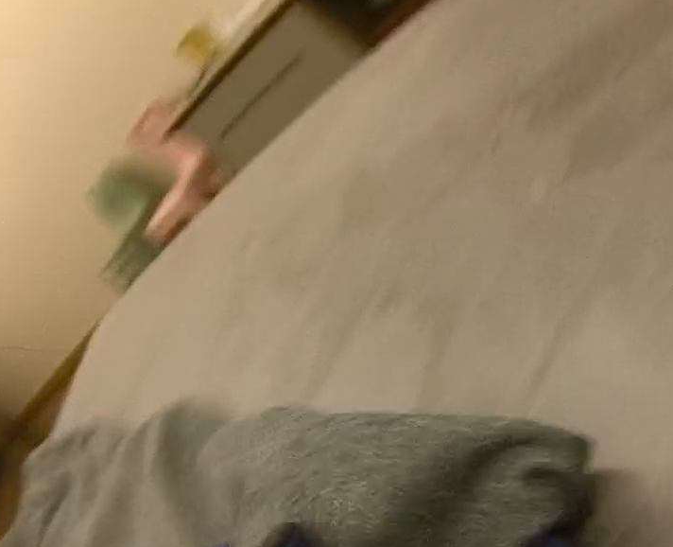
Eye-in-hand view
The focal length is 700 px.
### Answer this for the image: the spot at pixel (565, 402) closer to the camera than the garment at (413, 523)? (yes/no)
no

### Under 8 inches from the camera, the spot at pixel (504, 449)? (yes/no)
yes

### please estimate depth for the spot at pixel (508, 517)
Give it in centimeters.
I'd estimate 13.0 centimeters.

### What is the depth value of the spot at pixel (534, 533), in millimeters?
Close to 125 millimeters.

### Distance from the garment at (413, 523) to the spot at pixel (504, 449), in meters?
That's roughly 0.025 meters.

